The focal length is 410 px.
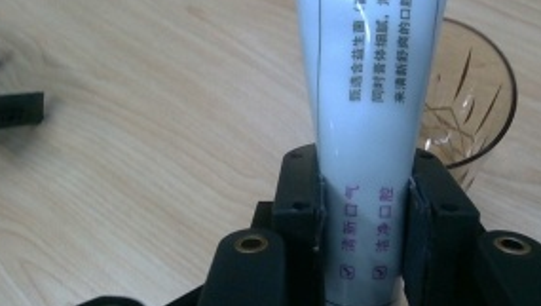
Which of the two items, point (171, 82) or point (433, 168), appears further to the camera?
point (171, 82)

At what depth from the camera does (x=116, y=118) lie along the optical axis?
0.329 meters

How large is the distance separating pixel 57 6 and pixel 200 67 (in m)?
0.172

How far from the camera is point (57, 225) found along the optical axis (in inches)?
11.65

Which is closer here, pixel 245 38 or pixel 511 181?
pixel 511 181

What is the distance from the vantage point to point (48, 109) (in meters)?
0.349

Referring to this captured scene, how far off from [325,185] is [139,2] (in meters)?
0.352

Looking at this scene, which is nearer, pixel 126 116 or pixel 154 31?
pixel 126 116

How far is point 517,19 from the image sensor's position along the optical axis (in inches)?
11.29

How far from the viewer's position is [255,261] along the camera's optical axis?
0.220 ft

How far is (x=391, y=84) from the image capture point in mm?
75

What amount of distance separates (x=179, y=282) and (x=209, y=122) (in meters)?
0.113

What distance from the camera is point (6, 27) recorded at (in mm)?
408

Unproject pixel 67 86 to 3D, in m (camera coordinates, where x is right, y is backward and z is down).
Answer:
(-0.164, -0.356, -0.054)

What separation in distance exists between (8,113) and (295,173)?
297 millimetres

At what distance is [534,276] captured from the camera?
0.190ft

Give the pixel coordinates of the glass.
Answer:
(469, 94)

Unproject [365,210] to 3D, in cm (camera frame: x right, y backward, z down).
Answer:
(2.0, -8.3, 1.2)
